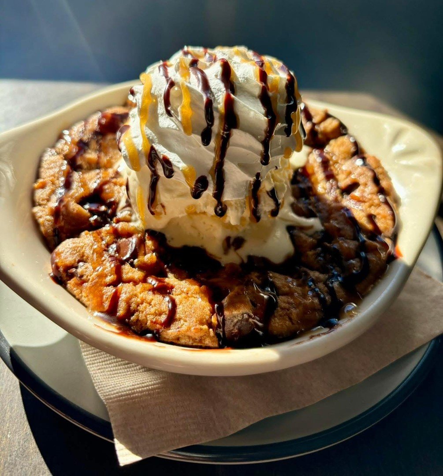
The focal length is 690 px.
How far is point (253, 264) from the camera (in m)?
0.283
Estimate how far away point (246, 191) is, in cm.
27.9
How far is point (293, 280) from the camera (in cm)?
27.2
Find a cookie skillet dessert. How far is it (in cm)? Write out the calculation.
Position in the image: (216, 207)
Edge pixels: (36, 190), (396, 224)
Apparent size = √((396 − 36)² + (224 − 190)²) = 362 px
Actual size ≈ 14.5 cm
Depth = focal length × actual size / apparent size = 690 × 14.5 / 362 = 27.6 cm
